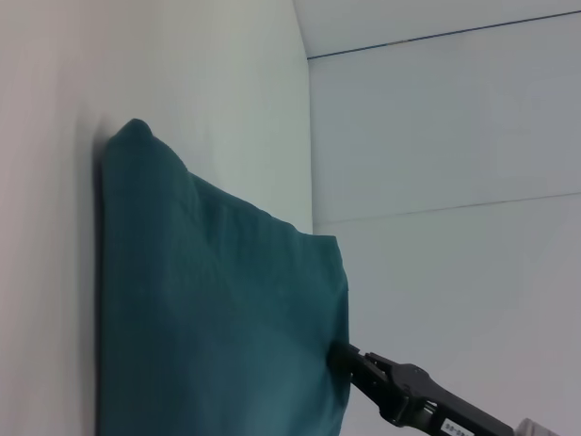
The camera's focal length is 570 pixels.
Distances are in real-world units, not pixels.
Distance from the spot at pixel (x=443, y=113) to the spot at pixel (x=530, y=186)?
The estimated distance from the spot at pixel (x=443, y=113) to the spot at pixel (x=530, y=186) is 20.3 cm.
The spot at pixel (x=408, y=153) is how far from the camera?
The distance from the camera to the spot at pixel (x=408, y=153) comes out to 100.8 cm.
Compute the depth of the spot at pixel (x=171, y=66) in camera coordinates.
Seen from the camera, the spot at pixel (x=171, y=66) lies at a depth of 38.8 cm.
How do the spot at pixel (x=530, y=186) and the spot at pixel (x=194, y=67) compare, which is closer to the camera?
Depth-wise, of the spot at pixel (x=530, y=186) and the spot at pixel (x=194, y=67), the nearer is the spot at pixel (x=194, y=67).
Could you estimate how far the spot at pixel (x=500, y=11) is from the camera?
Along the camera's viewing axis, the spot at pixel (x=500, y=11) is 104.8 cm out.
